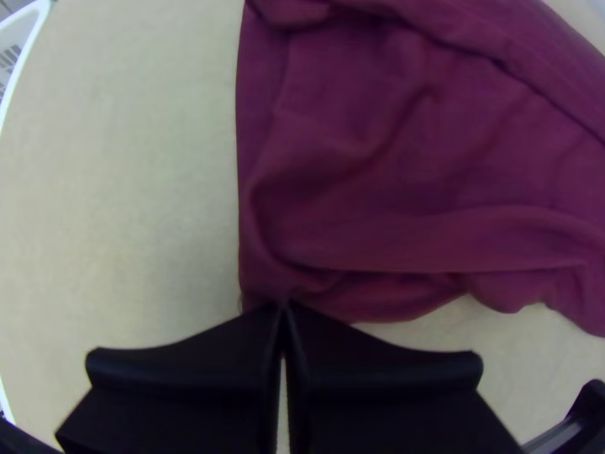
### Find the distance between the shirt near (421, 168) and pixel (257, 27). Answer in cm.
Best guess: 11.2 centimetres.

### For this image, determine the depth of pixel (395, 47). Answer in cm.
About 12.3 centimetres.

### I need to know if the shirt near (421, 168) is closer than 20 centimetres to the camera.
yep

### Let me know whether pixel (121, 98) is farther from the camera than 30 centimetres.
nope

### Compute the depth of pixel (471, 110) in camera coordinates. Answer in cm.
Looks like 13.1 centimetres.

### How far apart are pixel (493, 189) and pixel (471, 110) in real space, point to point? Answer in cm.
4.5 centimetres

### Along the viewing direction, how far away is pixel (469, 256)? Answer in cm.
It's about 13.1 centimetres away.

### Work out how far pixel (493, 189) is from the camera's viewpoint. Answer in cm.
Roughly 13.4 centimetres.

